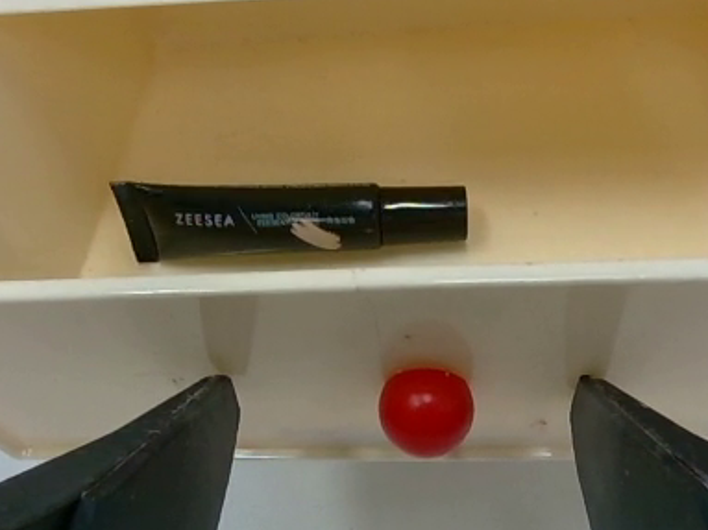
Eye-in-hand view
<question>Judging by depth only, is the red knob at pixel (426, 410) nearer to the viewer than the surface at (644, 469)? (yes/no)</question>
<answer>No.</answer>
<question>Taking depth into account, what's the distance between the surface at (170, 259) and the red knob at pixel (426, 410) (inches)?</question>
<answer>4.3 in.</answer>
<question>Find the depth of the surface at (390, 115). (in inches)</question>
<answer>9.9 in.</answer>
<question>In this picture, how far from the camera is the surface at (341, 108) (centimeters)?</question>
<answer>25.6 cm.</answer>
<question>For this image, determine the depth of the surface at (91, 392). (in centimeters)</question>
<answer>16.1 cm.</answer>
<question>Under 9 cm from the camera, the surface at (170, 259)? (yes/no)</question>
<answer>No.</answer>
